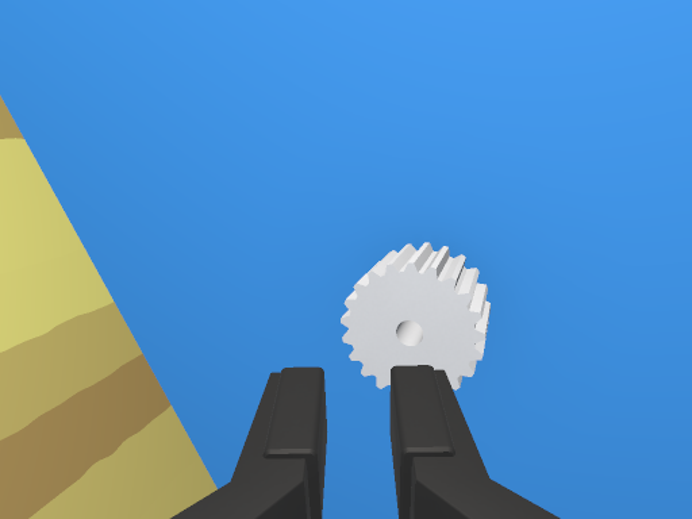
Q: Looking at this wrist-camera photo, should the end effector go up or down to be pointed right at the surface at 658,77?
A: up
Q: Work out whether, in its camera frame, the gripper shifts up or down to point straight at the surface at 480,91.
A: up
Q: How far to the side of the end effector does the gear near 423,306 lie? In cm, please.
A: 1.7 right
